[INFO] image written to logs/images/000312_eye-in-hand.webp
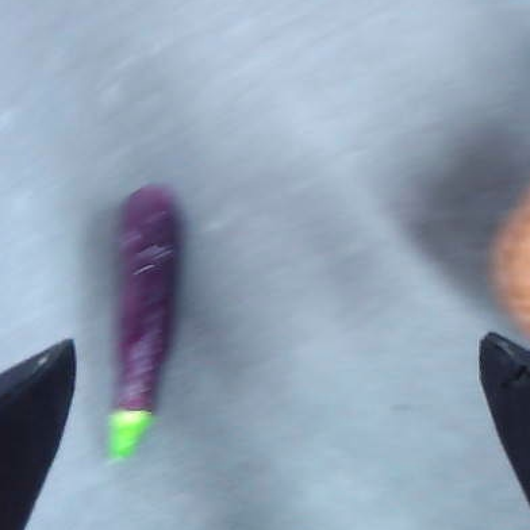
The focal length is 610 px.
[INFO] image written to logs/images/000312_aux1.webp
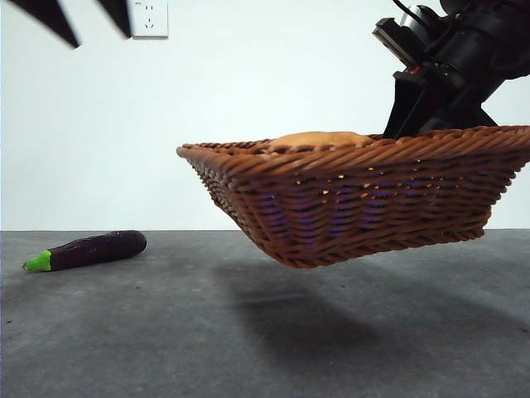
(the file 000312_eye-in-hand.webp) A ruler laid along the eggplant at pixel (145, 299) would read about 17.2 centimeters.
